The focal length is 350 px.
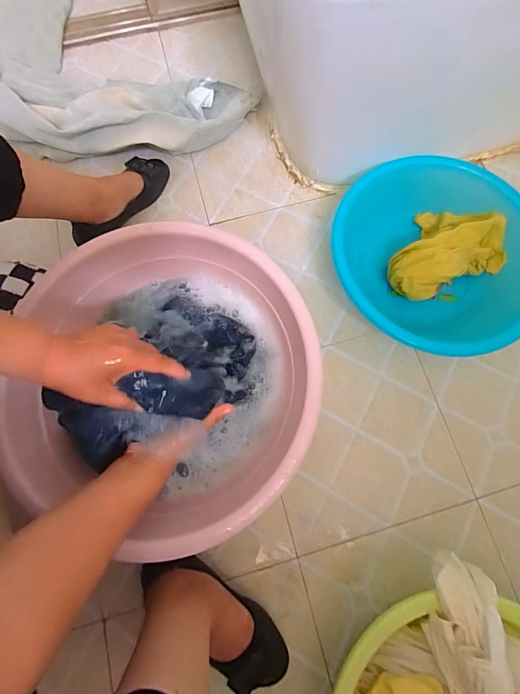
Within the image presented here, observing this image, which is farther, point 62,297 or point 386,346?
point 386,346

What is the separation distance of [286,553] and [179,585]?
180mm

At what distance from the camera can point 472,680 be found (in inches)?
16.94

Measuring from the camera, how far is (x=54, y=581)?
29.3cm

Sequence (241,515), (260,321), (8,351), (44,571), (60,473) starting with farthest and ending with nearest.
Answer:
1. (260,321)
2. (60,473)
3. (241,515)
4. (8,351)
5. (44,571)

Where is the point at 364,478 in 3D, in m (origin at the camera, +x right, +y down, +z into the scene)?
(0.168, 0.205, 0.597)

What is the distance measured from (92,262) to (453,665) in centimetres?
67.5

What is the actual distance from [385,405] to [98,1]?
119.1 cm

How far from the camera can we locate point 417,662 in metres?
0.489

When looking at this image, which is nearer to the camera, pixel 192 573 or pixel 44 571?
pixel 44 571

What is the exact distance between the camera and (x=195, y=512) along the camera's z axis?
0.465 metres

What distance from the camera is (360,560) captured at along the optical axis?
59.0 centimetres

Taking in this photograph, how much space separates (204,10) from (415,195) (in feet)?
2.309

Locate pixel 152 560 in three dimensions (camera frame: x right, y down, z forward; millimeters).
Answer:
(-118, 227, 415)

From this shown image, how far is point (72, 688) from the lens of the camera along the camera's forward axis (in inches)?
22.36

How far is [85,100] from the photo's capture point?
624mm

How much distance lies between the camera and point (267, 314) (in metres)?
0.572

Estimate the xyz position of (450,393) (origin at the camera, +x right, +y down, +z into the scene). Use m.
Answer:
(0.333, 0.075, 0.628)

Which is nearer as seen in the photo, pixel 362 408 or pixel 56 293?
pixel 56 293

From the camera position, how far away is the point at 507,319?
54.9 centimetres

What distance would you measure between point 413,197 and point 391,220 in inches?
2.26

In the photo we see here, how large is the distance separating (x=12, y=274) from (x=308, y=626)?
71.6 centimetres

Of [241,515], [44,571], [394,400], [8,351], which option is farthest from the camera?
[394,400]
